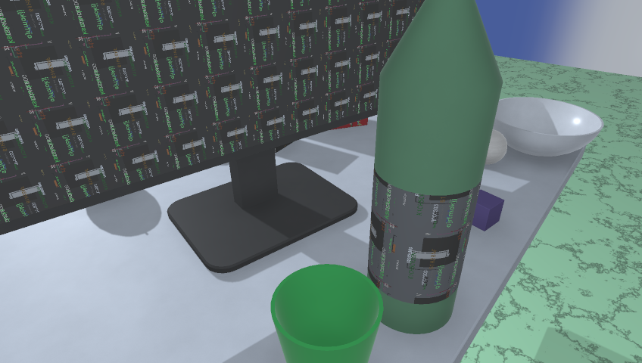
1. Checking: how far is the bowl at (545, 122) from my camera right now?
762 mm.
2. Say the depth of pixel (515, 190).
It's about 603 mm away.
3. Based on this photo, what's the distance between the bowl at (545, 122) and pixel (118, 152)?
My estimate is 714 mm.
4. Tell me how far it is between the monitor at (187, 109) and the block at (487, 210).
~369 mm
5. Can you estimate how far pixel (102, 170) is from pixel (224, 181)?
I'd say 237 mm.
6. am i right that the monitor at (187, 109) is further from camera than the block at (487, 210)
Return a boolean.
false
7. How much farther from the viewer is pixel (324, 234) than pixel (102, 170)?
111 mm.
